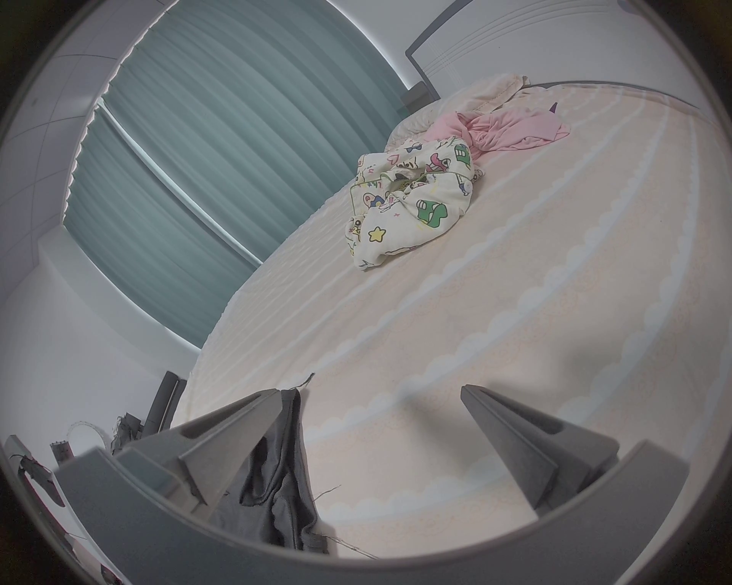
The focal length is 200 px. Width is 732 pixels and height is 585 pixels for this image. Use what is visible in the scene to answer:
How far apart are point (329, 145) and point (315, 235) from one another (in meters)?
1.00

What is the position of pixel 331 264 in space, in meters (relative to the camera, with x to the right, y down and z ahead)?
(-0.069, -0.059, 0.399)

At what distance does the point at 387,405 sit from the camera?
0.14 meters

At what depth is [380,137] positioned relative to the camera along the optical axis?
4.066 ft

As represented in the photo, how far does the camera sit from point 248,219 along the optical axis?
1.38 metres

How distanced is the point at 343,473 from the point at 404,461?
0.06 meters

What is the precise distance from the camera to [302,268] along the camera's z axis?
52.9 centimetres

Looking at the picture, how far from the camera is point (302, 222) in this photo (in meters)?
1.49

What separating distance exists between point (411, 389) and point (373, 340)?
68mm

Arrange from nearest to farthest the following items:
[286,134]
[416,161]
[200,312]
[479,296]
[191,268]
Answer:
1. [479,296]
2. [416,161]
3. [286,134]
4. [191,268]
5. [200,312]

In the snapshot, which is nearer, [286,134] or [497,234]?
[497,234]

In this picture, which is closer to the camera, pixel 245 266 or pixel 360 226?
pixel 360 226

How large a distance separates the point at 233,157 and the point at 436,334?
170.9 centimetres

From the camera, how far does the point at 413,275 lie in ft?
0.71

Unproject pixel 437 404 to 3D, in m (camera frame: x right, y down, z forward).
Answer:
(0.050, 0.077, 0.121)

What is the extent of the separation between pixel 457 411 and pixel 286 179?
5.317ft

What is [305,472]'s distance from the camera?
0.465 ft

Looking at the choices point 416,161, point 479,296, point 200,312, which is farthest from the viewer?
point 200,312

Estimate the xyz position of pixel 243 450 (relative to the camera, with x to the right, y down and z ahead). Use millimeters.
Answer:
(-47, 60, 55)

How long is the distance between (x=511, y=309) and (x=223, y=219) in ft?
6.00

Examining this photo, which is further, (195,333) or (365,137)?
(195,333)

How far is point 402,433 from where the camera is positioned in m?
0.12

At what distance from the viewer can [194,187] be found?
111.0 centimetres
